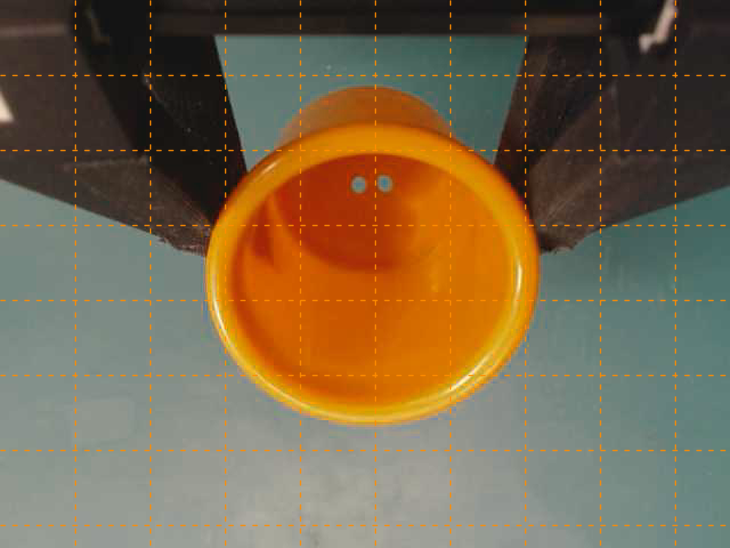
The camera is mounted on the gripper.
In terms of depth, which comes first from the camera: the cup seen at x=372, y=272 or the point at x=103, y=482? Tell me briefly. The cup seen at x=372, y=272 is closer to the camera.
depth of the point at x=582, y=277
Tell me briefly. Around 0.238 m.
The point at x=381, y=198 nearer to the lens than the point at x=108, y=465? yes
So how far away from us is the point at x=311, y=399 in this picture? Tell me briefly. Somewhere near 0.135 m.
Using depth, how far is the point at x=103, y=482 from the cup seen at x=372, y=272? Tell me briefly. About 0.168 m apart.
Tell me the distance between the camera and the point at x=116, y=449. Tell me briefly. Looks like 0.263 m.
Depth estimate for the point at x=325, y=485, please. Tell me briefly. Looks like 0.276 m.
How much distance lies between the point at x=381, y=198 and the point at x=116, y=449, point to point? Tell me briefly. They're about 0.160 m apart.
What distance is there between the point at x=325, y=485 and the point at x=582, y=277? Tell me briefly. About 0.123 m apart.
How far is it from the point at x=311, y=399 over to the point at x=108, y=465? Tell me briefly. 0.164 m or so.
